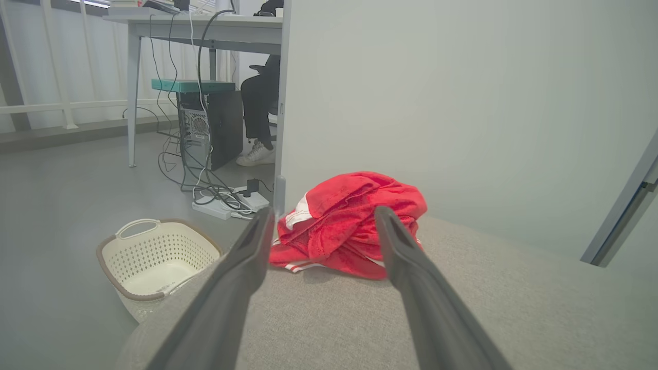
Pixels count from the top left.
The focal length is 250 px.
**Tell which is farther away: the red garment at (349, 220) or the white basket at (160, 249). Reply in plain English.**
Comparing the white basket at (160, 249) and the red garment at (349, 220), the more distant object is the white basket.

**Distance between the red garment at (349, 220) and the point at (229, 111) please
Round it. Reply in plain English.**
As the crow flies, the red garment at (349, 220) to the point at (229, 111) is 58 inches.

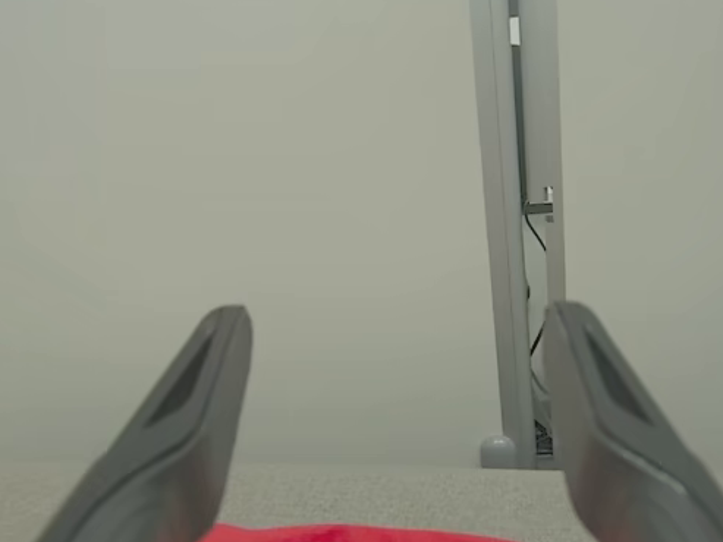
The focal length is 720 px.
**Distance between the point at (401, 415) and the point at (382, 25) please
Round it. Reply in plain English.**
As the crow flies, the point at (401, 415) to the point at (382, 25) is 15 inches.

